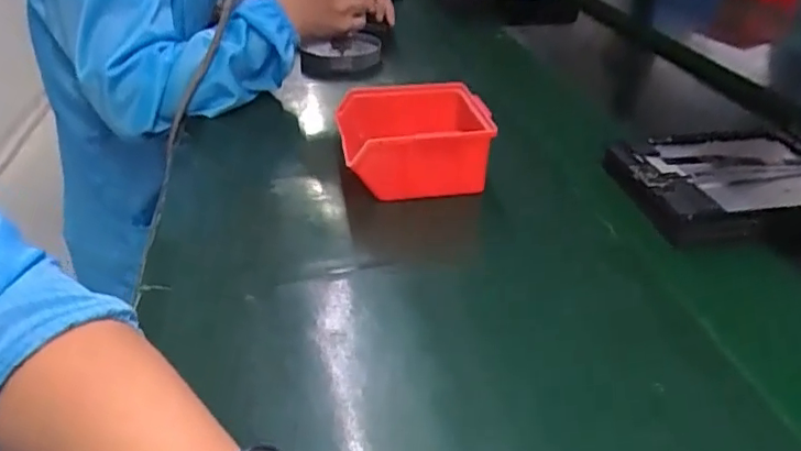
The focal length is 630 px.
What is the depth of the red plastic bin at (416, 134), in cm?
60.5
